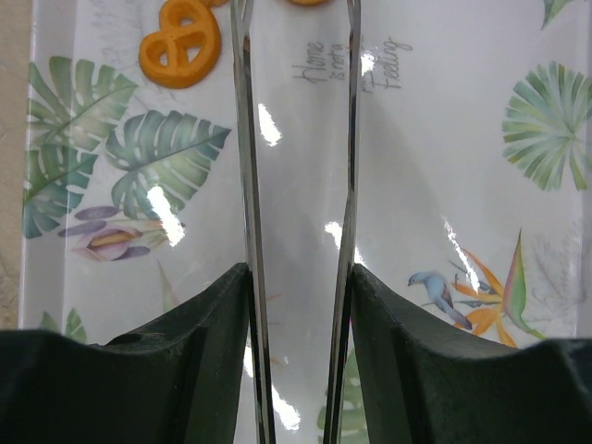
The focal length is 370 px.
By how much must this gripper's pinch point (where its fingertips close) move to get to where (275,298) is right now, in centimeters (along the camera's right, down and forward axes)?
(-1.4, 1.9, 4.3)

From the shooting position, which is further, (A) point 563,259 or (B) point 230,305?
(A) point 563,259

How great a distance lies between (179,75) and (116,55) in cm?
3.8

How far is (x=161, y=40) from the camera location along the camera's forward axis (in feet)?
0.599

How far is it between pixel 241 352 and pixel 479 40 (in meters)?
0.203

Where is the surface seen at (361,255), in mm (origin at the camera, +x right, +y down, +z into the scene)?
(31, 15, 195)

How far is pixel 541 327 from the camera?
0.202m

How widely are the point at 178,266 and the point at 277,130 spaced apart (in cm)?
8.9

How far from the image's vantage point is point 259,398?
0.194m

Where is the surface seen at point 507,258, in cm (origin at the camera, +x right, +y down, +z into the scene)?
(11.3, 1.7, 20.0)

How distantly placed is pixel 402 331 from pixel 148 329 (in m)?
0.057

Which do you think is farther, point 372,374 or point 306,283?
point 306,283

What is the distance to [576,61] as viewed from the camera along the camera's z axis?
0.666ft

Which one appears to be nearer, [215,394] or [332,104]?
[215,394]

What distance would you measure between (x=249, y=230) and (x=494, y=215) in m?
0.134

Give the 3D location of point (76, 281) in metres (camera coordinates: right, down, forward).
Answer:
(-0.119, 0.028, 0.188)

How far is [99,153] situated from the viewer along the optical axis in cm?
18.9

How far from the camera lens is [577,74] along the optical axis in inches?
7.99

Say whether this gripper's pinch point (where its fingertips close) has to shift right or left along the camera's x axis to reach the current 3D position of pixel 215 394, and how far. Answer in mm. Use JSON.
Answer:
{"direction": "left", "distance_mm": 20}

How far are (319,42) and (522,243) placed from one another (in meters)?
0.156

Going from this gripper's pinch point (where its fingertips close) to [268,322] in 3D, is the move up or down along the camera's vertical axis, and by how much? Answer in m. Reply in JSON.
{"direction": "down", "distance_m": 0.032}

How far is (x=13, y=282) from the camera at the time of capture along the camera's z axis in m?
0.191

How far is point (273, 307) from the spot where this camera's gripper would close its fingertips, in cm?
5.2

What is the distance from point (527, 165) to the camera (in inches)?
7.89

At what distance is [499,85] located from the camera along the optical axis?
19.9 centimetres
